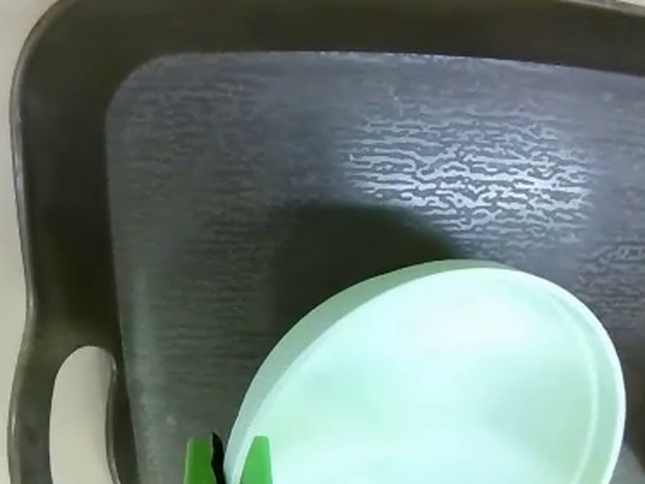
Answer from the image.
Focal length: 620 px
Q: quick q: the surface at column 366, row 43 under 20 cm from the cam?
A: Yes
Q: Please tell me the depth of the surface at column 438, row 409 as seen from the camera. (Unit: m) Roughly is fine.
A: Around 0.18 m
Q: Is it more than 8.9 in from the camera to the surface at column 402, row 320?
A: No
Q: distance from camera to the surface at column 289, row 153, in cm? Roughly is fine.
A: Around 18 cm
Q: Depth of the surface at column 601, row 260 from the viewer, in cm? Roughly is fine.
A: Around 20 cm
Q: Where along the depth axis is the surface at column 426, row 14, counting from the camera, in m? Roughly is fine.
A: Around 0.16 m
